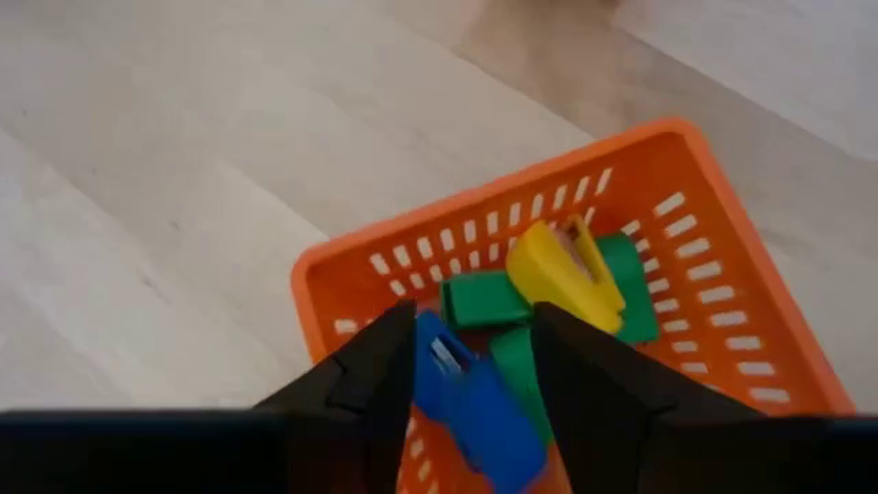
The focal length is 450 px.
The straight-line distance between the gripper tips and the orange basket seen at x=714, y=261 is 6.7 cm.
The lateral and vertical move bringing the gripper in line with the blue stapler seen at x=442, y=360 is 0.9 cm to the left and 2.2 cm down.
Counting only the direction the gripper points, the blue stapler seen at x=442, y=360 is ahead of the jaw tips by 1.6 cm.
